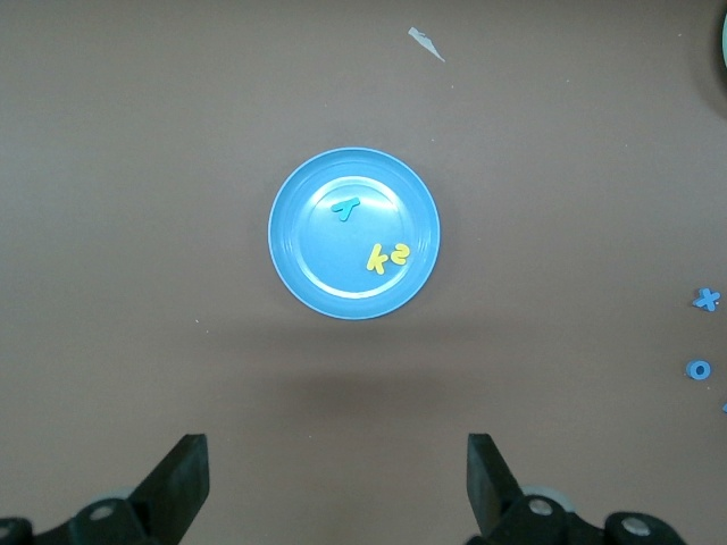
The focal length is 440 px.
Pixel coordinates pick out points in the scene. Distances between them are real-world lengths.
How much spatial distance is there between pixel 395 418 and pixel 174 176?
0.402m

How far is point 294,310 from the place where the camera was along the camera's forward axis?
541mm

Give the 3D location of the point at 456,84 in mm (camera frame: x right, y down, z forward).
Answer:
(104, -226, 513)

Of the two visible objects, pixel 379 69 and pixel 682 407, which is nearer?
pixel 379 69

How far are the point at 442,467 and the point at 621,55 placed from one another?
1.788ft

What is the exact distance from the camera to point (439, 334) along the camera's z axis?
544 mm

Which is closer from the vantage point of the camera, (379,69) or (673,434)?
(379,69)

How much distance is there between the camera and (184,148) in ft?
1.709

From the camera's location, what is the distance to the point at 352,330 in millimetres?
544

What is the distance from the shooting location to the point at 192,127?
0.518 m

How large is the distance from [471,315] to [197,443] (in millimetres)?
438

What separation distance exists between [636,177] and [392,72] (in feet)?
1.043

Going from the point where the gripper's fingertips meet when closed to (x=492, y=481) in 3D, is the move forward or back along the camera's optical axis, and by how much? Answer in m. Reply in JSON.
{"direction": "back", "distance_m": 0.046}

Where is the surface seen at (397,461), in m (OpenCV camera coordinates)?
(0.038, 0.235, 0.561)

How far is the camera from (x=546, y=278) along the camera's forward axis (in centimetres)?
53.7

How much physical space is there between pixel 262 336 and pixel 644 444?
505 mm

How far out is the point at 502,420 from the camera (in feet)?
1.822

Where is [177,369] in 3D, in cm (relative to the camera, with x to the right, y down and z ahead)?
(-23.7, 11.5, 54.9)

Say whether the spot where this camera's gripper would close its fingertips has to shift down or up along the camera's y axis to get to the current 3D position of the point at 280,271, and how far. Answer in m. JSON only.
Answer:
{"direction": "up", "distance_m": 0.069}

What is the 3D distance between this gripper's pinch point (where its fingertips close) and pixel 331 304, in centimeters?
36.4

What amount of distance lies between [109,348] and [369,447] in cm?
35.0

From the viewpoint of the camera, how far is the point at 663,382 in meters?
0.550

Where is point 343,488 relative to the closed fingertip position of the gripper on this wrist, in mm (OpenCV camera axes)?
(-20, 210, 400)

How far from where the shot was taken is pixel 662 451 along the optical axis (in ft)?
1.836
